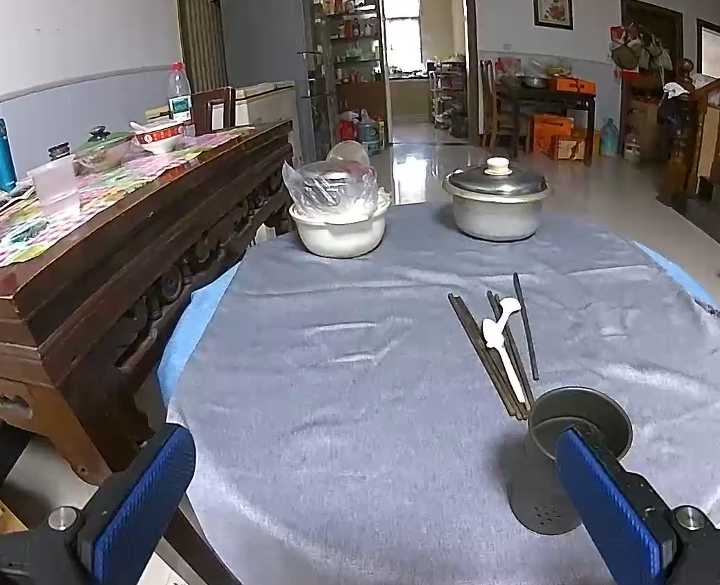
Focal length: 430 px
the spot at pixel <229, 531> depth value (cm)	34.0
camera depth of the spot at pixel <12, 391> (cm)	38.3
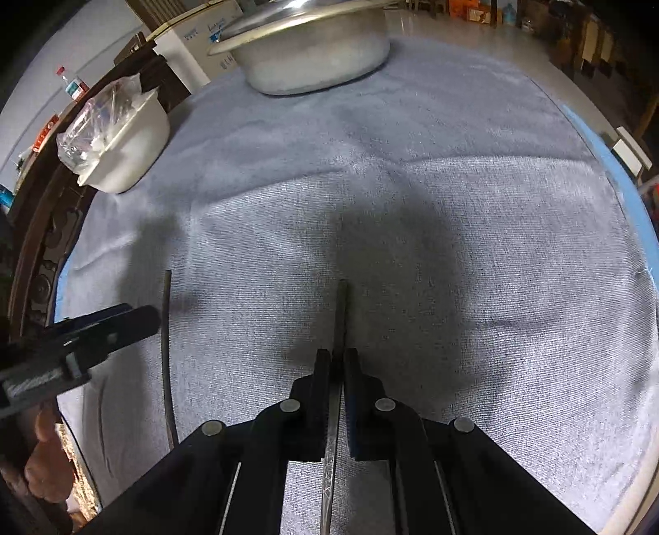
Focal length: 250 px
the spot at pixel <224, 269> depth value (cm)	16.2
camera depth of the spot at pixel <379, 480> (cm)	10.3
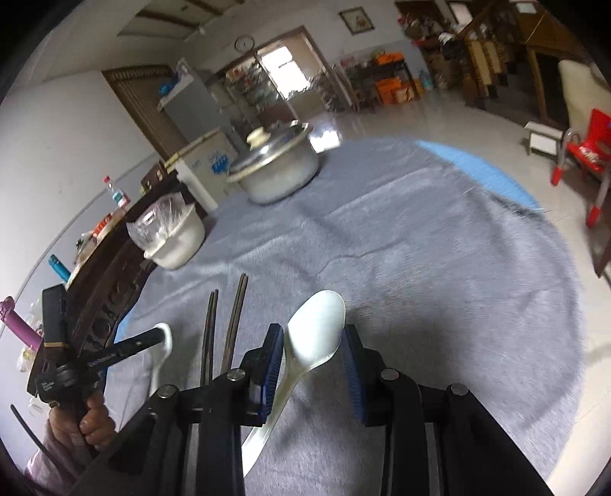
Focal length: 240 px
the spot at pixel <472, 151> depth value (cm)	126.4
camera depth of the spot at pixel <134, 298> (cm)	56.2
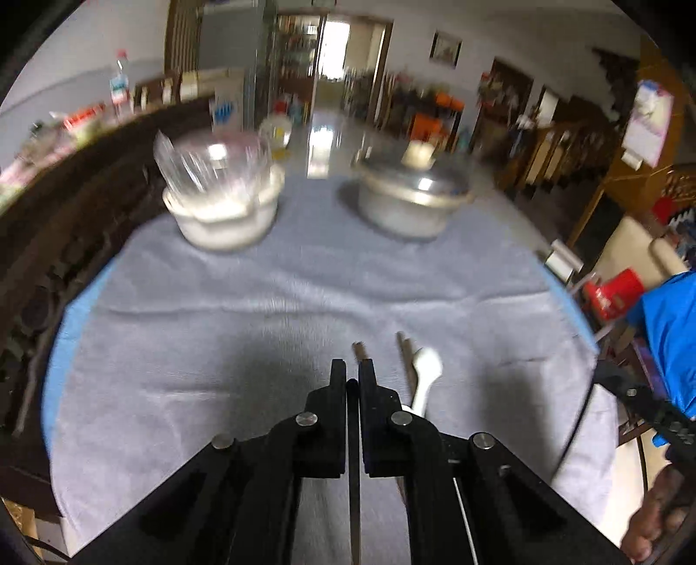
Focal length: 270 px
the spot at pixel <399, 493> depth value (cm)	18.8
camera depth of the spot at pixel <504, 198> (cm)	251.6
